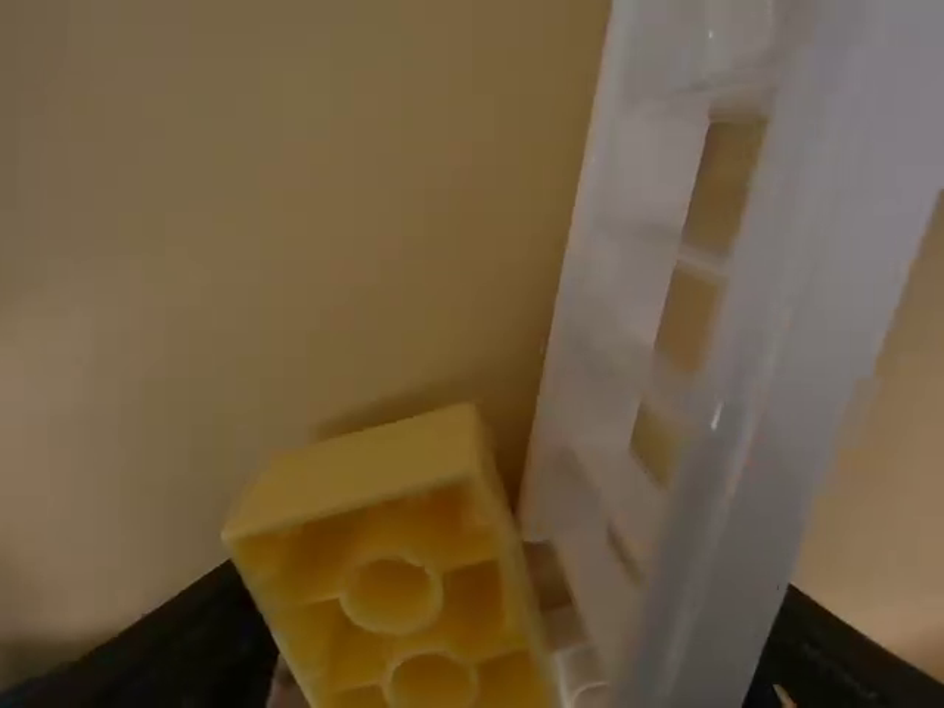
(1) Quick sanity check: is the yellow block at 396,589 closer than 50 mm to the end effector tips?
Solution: Yes.
